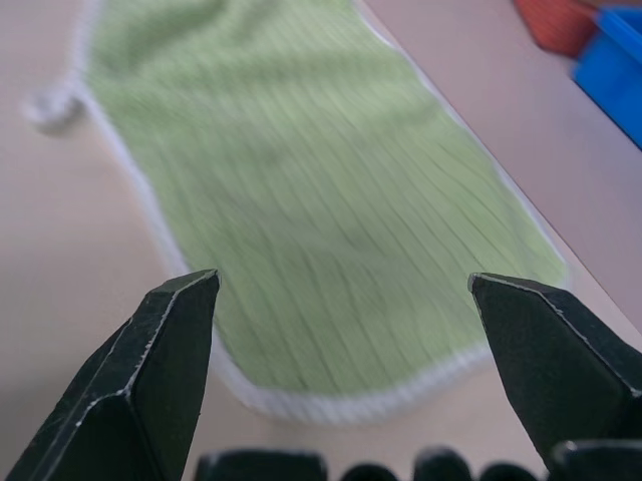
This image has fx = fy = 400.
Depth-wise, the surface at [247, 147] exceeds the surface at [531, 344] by 0.140m.
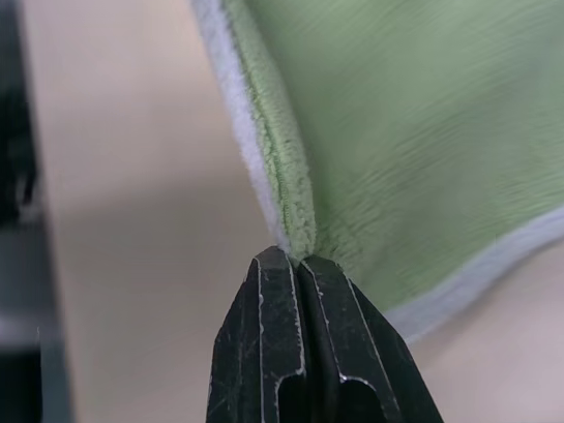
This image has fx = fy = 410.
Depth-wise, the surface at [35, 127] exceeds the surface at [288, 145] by 0.087m.
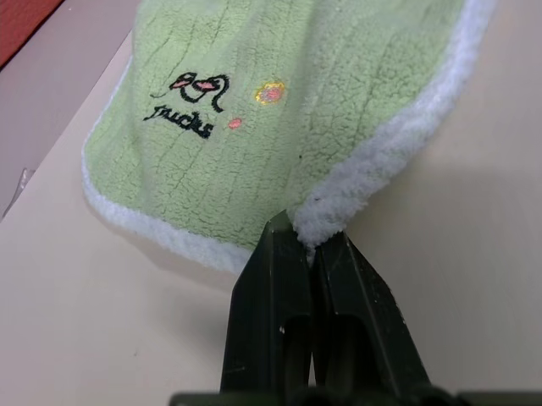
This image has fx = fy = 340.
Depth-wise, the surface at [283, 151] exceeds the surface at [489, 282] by 0.029m.
